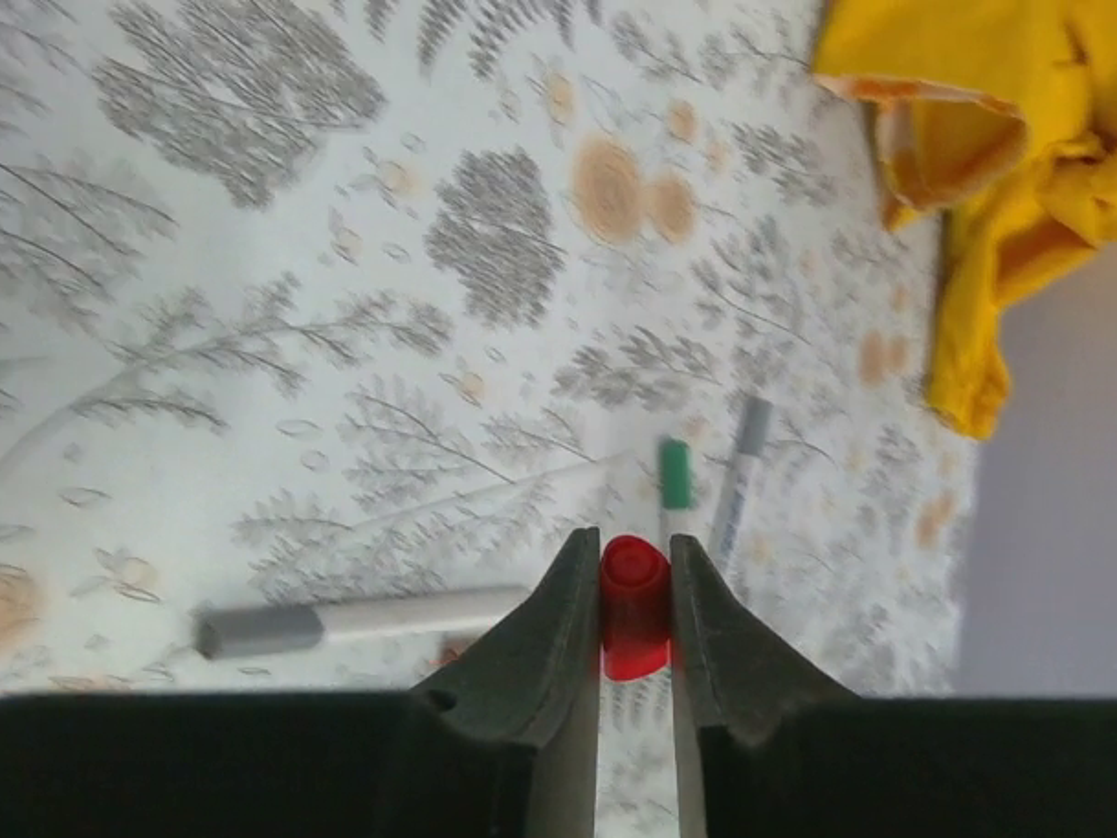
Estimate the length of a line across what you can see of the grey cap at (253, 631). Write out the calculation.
Actual span ≈ 3.4 cm
Opposite edges: (196, 637), (322, 625)
Span in pixels = √((322 - 196)² + (637 - 625)²) = 127 px
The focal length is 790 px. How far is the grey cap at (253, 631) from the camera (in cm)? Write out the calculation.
Depth = focal length · actual span / span in pixels = 790 · 3.4 / 127 = 21.1 cm
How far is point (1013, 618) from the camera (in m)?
0.756
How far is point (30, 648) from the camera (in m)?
0.188
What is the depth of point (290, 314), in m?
0.225
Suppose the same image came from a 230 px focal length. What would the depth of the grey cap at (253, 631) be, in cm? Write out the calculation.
Depth = focal length · actual span / span in pixels = 230 · 3.4 / 127 = 6.2 cm
